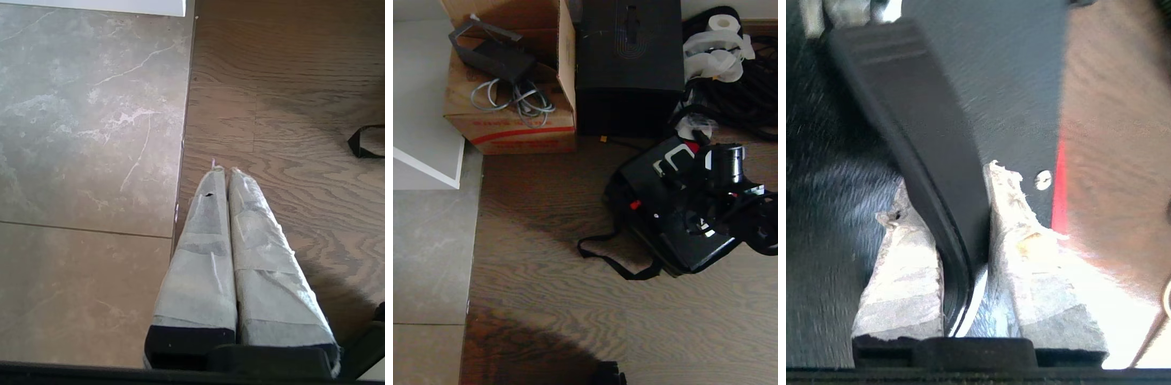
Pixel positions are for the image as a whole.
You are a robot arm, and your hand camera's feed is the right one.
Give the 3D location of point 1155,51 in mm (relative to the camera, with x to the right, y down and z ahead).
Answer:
(214, -173, 453)

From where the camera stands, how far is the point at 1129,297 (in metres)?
0.608

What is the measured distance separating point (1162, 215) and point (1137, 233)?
0.054 m

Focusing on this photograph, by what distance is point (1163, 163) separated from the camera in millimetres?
535

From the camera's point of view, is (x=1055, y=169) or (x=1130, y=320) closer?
(x=1055, y=169)

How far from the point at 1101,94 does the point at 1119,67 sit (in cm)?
3.6

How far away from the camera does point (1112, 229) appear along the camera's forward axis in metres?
0.533

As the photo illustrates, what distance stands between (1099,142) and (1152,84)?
100 millimetres

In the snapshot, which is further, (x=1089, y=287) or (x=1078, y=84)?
(x=1089, y=287)

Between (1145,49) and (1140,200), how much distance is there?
210 mm

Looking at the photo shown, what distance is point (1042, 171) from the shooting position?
0.438 meters

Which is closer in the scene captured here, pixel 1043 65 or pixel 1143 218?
pixel 1043 65

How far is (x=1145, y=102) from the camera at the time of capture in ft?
1.579

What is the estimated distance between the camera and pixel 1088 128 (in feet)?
1.480

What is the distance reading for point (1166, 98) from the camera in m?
0.494

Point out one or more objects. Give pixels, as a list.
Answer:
- silver end mount [847,13]

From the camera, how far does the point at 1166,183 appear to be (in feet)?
1.818

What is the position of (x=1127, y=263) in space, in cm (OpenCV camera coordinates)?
(23.2, 11.3, 57.6)
